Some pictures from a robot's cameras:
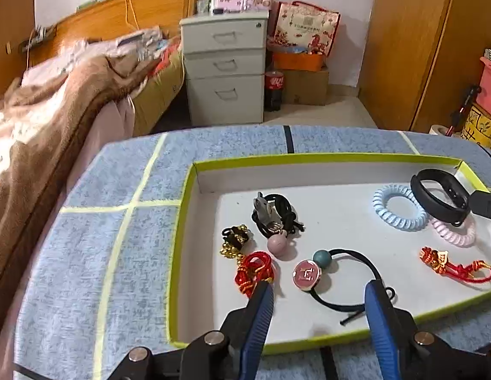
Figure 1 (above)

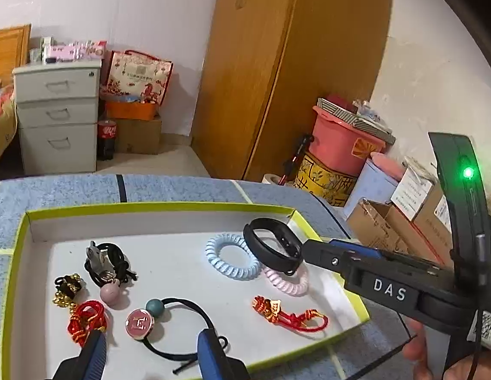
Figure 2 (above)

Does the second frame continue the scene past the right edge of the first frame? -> yes
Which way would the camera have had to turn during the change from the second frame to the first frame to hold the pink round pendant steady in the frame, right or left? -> right
